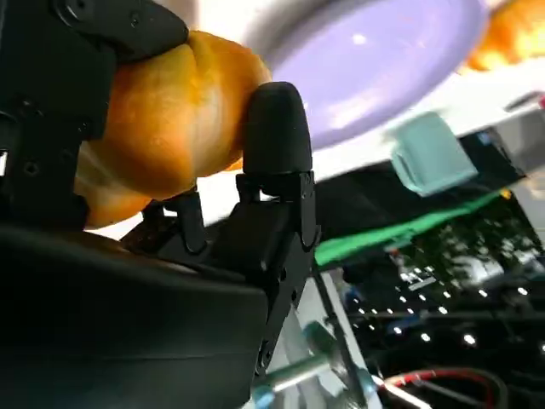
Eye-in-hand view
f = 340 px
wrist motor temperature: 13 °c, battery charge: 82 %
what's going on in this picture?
a black robot gripper is holding a piece of bread near a white surface, with a dark, shiny area and some cables in the background.
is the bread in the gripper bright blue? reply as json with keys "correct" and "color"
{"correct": false, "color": "golden brown"}
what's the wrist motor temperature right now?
the wrist motor is at 13 °c.
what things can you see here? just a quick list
bread, a plate, a pale cup-like object, a black gripper, cables
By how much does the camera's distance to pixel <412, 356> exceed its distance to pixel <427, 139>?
The gap is 3.63 meters.
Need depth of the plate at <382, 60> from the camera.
I'd estimate 0.28 meters.
